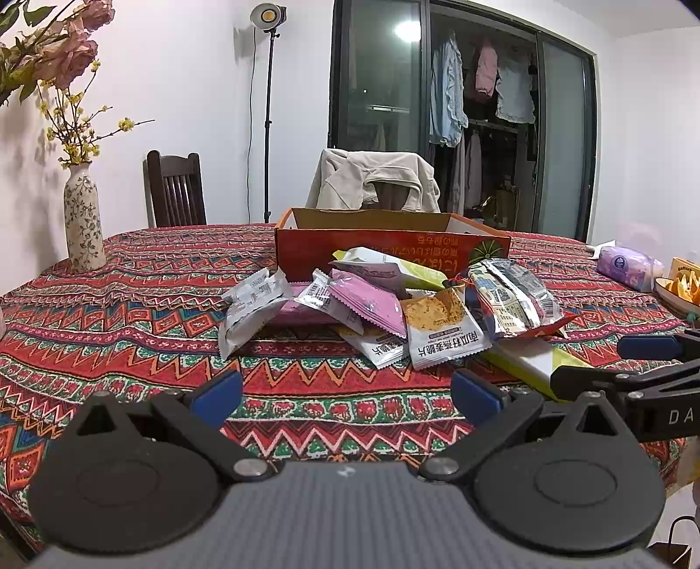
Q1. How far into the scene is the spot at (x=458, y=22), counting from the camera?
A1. Roughly 198.2 centimeters.

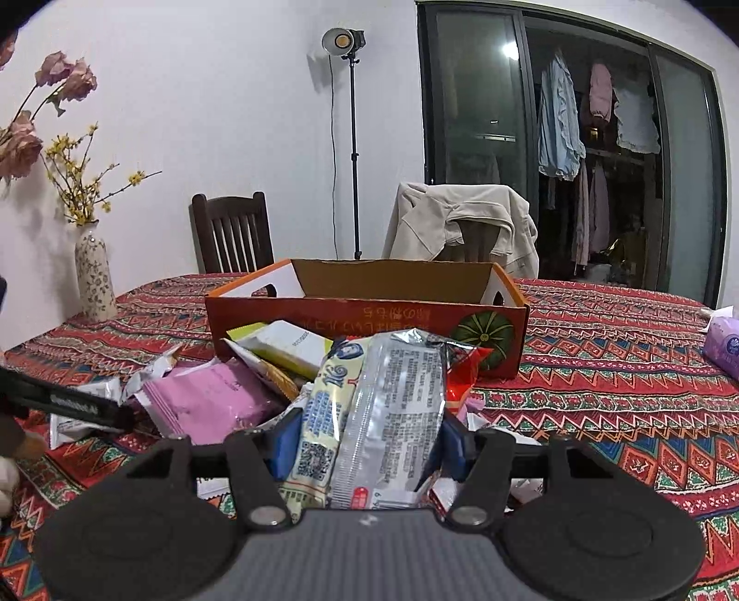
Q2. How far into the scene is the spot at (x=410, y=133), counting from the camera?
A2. Roughly 172.3 centimeters.

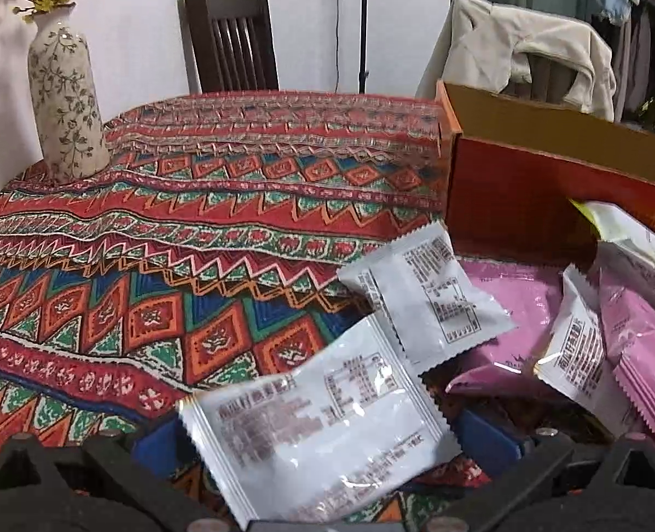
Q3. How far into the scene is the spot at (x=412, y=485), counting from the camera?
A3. Roughly 12.6 centimeters.

